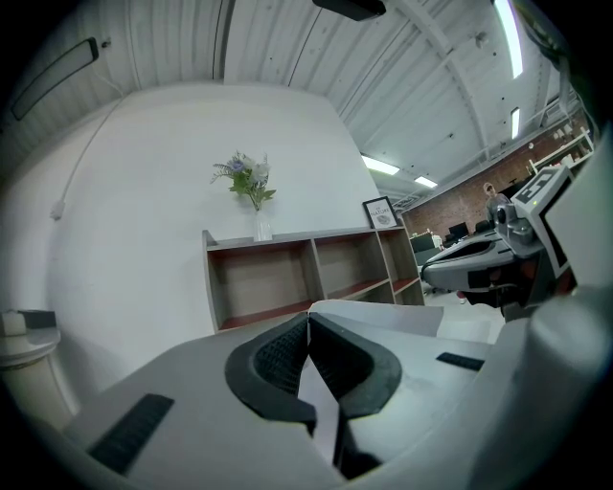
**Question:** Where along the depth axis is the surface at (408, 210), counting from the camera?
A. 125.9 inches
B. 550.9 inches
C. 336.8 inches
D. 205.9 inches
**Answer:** D.

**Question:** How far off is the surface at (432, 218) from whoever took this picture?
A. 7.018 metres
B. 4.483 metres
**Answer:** B.

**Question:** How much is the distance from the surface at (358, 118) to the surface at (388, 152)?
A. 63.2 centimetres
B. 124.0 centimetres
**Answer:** B.

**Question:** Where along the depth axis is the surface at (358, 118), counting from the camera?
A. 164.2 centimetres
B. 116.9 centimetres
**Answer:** A.

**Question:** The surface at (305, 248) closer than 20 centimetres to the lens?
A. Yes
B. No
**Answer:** B.

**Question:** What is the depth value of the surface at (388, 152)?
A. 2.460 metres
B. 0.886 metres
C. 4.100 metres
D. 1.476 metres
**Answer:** A.

